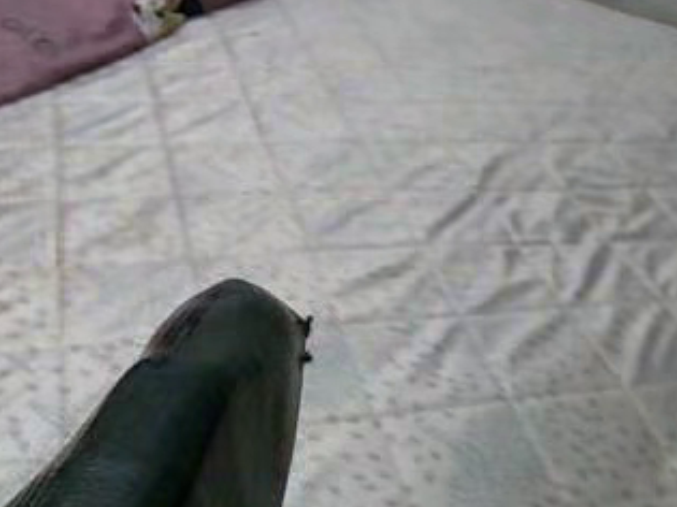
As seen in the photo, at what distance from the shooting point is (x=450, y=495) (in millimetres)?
554

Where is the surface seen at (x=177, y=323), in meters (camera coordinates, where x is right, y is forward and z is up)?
(-0.015, 0.089, -0.007)

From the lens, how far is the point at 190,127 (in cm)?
92.6

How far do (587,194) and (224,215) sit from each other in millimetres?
363

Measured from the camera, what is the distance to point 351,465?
57.0cm

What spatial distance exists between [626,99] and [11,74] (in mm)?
700

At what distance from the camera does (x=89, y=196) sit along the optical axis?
0.810 meters

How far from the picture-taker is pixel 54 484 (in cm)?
6.6

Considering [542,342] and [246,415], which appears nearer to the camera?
[246,415]

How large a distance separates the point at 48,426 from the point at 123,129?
0.402m

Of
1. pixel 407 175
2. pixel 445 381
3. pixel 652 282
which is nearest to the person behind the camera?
pixel 445 381

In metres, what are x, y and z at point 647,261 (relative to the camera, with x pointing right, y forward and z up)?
(0.288, 0.788, -0.007)

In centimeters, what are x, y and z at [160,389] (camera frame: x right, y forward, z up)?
(-1.4, 7.4, -1.1)

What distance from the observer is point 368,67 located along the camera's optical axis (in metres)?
1.085

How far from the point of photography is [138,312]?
2.238ft

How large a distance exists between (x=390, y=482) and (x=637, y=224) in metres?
0.421

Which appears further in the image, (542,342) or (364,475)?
(542,342)

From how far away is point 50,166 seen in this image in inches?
33.32

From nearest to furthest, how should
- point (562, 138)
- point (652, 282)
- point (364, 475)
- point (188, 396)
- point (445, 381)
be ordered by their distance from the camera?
point (188, 396) → point (364, 475) → point (445, 381) → point (652, 282) → point (562, 138)

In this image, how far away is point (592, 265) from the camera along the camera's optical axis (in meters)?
0.774

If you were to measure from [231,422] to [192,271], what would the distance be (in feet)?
2.177

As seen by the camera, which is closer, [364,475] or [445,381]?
[364,475]

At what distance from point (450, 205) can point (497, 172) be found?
89mm
